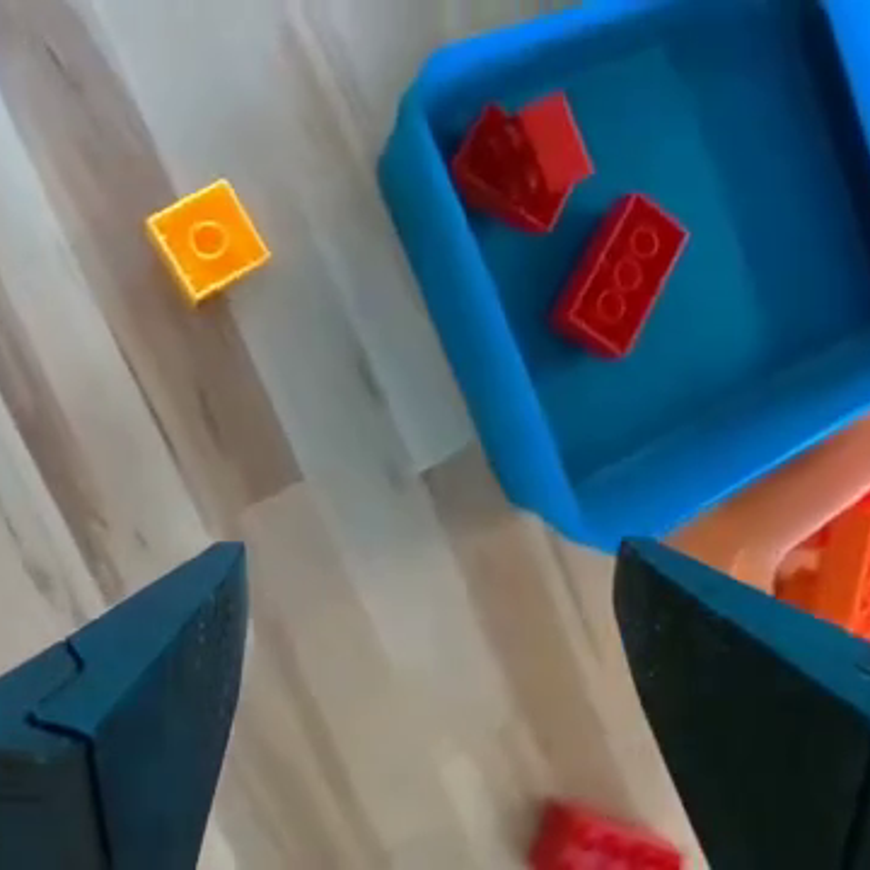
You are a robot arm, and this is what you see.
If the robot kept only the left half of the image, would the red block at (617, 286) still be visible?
no
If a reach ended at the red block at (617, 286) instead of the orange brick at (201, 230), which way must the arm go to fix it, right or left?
left
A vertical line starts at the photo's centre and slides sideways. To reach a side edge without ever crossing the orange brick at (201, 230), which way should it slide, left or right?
right
